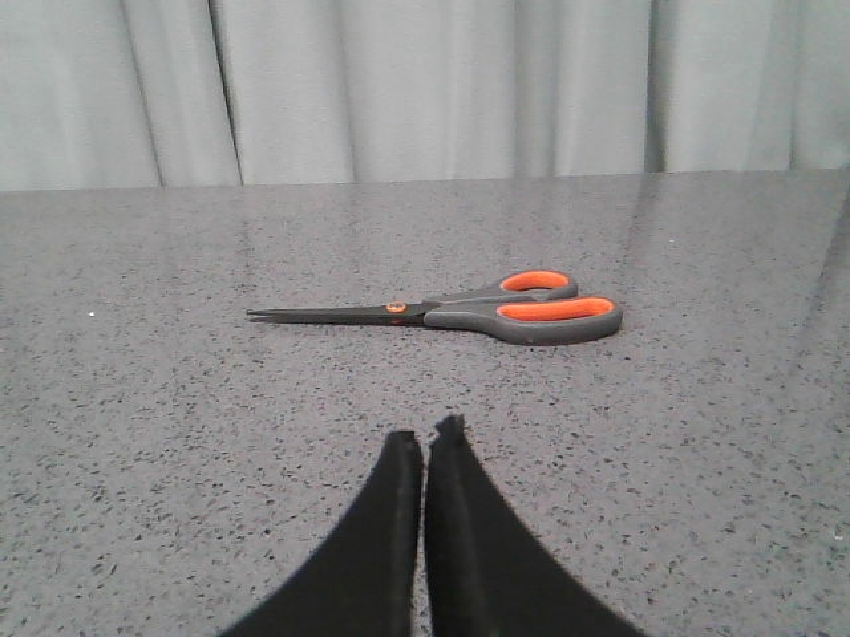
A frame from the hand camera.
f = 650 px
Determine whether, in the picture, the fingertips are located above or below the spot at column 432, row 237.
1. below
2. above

1

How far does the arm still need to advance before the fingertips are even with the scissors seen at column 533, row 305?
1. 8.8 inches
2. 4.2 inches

1

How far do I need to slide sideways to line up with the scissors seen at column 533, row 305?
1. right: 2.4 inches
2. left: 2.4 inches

1

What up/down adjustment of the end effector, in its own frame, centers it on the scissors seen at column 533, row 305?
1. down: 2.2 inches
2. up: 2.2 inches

1

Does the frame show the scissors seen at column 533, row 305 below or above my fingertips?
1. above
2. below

1

